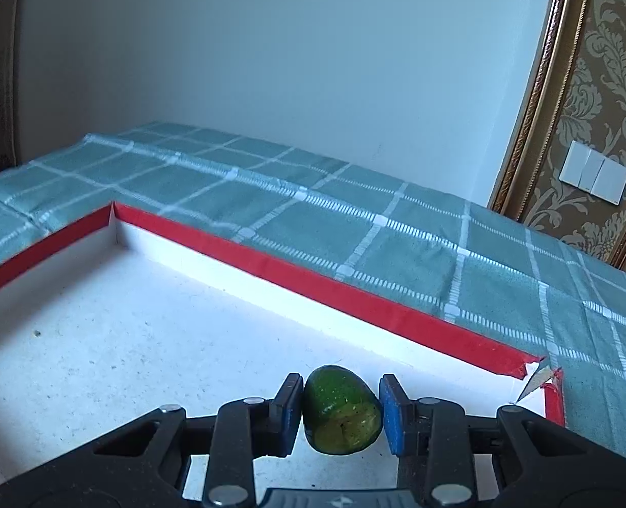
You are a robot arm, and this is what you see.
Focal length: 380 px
### In terms of distance to the camera, which is greater: the spot at pixel 514,322 or the spot at pixel 429,138?
The spot at pixel 429,138

### Work out how far the spot at pixel 27,436 is from the camera's viewpoint. Report lengths in millimeters.
127 mm

### Which is closest to the camera between the spot at pixel 273,220 and the spot at pixel 62,71?
The spot at pixel 273,220

### Roughly how far is the spot at pixel 62,71 from the spot at pixel 70,203 in the actual scene, in millimeters?
713 mm

### Find the distance between the spot at pixel 70,203 and the camera. Report lengths in millimeters.
323 mm

### If I'm looking through this camera, how far away is the spot at pixel 410,267, in millimeters?
321 mm

### I want to know how far the spot at pixel 429,138 is from the spot at pixel 514,322. Report lengths in millimeters.
542 mm

